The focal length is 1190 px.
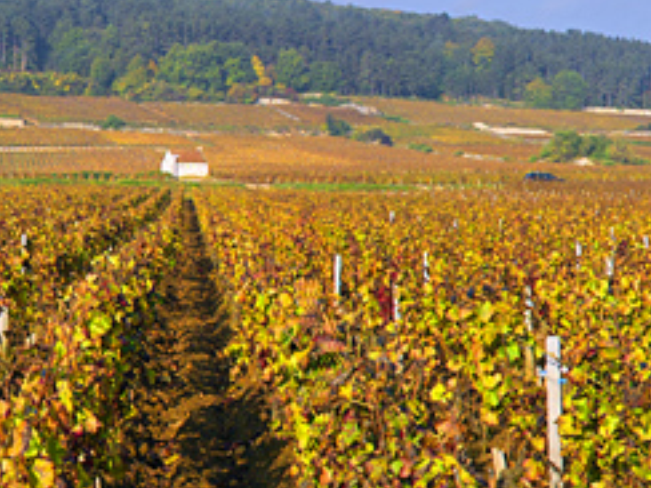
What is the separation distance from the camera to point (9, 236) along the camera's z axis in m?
18.1

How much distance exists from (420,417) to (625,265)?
24.9 ft

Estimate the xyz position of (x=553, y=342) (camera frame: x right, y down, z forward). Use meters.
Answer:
(1.20, 0.52, 6.20)

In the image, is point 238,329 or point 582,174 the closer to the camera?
point 238,329

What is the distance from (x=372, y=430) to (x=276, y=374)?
237 centimetres

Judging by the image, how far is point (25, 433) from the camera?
565cm

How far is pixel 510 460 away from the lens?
814cm

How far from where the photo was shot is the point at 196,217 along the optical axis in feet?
138

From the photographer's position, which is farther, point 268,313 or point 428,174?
point 428,174

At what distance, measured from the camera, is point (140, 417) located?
32.9 feet

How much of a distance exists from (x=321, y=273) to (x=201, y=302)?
3.92m

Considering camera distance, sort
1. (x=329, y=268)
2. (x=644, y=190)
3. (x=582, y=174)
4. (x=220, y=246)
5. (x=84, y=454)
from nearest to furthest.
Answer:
(x=84, y=454), (x=329, y=268), (x=220, y=246), (x=644, y=190), (x=582, y=174)

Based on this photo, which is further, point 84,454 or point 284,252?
point 284,252

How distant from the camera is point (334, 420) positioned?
6596mm

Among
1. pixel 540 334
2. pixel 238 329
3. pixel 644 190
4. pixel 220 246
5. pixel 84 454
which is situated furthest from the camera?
pixel 644 190

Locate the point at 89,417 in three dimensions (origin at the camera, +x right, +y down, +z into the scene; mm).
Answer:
(-1245, 920, 6478)

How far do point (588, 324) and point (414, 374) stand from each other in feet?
8.51

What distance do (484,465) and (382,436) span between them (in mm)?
2341

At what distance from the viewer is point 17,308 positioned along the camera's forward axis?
516 inches

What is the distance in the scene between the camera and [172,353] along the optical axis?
517 inches

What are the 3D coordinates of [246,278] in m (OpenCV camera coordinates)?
(-0.81, 0.36, 12.65)

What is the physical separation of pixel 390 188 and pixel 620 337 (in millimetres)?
57704

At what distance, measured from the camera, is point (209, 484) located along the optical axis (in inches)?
326
